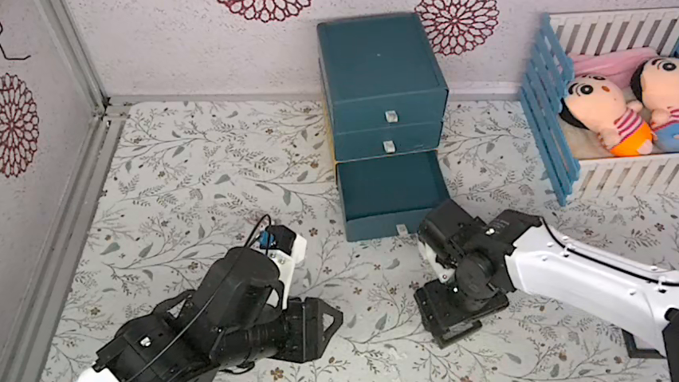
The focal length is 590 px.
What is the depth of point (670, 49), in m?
1.170
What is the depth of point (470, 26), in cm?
117.4
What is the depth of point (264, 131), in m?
1.192
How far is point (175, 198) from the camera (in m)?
1.090
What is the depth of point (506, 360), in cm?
89.3
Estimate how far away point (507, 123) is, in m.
1.203
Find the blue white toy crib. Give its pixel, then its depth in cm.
(618, 102), 104.5 cm
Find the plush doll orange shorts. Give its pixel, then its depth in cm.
(622, 125), 104.3 cm
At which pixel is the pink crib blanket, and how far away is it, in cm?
(621, 64), 114.8 cm
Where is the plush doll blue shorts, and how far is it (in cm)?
(668, 88), 104.2 cm
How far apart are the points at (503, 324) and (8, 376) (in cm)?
78.0
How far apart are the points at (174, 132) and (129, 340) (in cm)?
71.4
